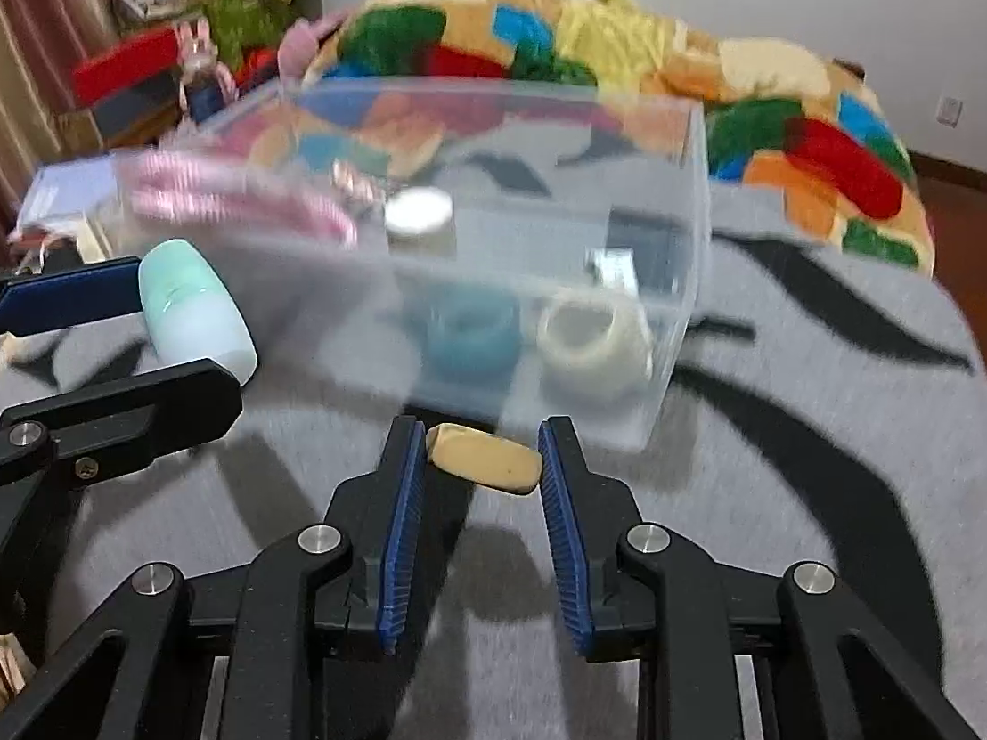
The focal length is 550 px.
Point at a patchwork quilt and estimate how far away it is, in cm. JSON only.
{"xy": [664, 64], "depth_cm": 72.5}
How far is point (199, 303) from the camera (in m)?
0.121
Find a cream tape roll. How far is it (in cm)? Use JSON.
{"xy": [594, 346], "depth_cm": 16.2}
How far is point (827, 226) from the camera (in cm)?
46.3
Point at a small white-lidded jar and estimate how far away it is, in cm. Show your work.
Pixel: (419, 216)
Endpoints: (384, 222), (453, 222)
Span in the image = 453 − 384 = 69 px
Actual span ≈ 2.8 cm
Distance = focal length × actual span ÷ span in the image = 550 × 2.8 ÷ 69 = 22.3 cm
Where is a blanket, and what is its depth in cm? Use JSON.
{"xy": [843, 510], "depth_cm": 15.1}
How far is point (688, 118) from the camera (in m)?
0.248
